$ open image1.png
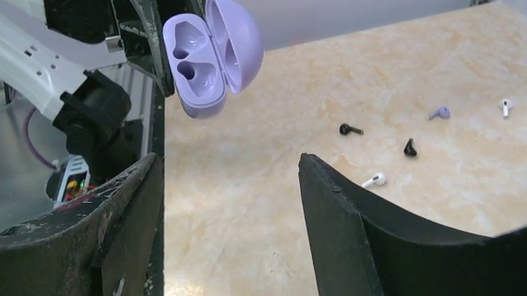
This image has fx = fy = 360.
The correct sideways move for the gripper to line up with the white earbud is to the right.
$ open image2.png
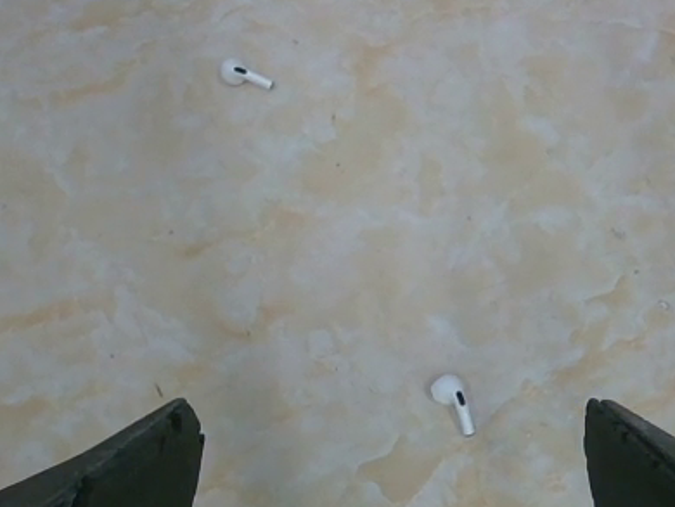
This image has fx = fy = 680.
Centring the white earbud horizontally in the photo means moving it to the left.
